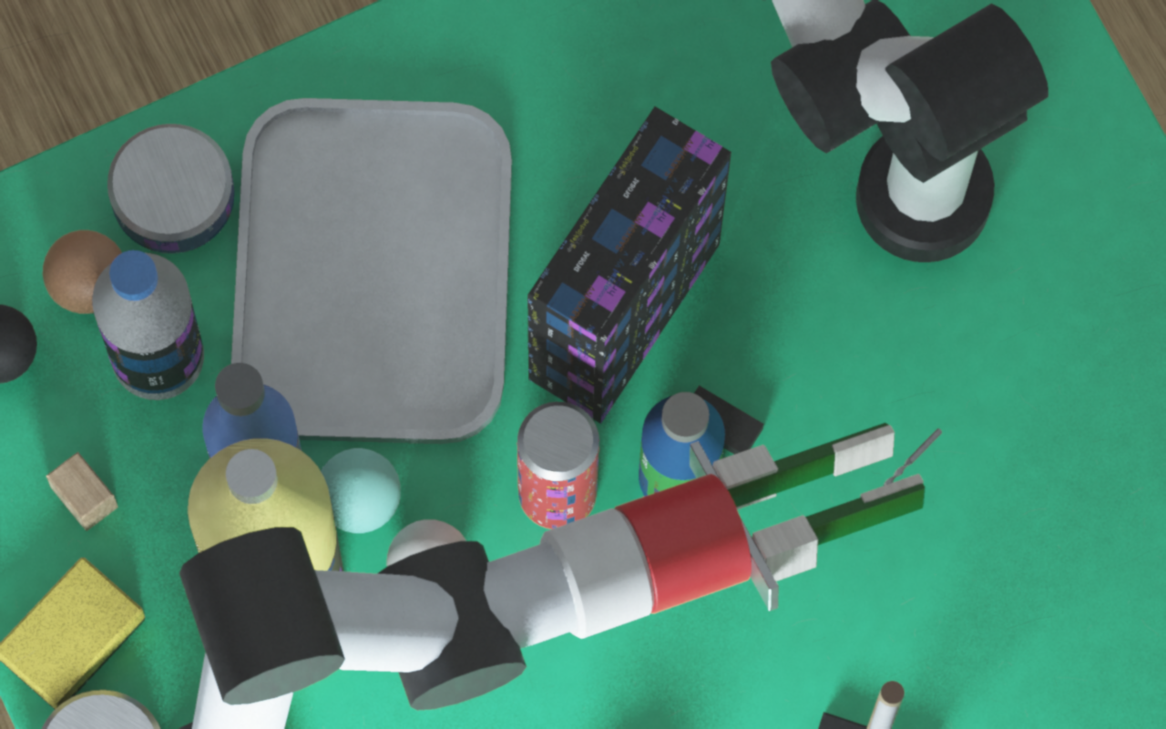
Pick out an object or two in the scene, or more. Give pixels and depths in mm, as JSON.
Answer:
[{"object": "tray", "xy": [375, 267], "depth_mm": 2878}, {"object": "can", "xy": [170, 189], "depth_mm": 2860}]

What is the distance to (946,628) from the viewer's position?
9.224ft

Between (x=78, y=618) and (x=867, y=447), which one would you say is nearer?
(x=867, y=447)

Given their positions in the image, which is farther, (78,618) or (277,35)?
(277,35)

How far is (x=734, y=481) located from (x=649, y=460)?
0.935 feet

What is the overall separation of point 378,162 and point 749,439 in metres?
0.324

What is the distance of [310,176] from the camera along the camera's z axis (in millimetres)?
2897

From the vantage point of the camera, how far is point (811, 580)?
282.0 cm

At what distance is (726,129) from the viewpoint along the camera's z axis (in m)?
2.913

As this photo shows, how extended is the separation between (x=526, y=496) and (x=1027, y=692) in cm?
35.9

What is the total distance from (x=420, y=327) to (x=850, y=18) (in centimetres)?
38.8

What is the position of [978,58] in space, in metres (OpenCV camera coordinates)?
(0.248, -0.191, 2.622)

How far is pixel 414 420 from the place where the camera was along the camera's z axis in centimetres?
284.7

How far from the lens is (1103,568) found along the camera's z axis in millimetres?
2825

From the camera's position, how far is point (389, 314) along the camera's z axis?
2.869 meters

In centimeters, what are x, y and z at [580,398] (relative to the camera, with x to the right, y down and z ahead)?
(-0.2, 2.3, 282.3)

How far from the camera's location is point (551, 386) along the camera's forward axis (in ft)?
9.317

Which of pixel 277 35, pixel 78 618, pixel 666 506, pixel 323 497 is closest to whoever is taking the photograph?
pixel 666 506
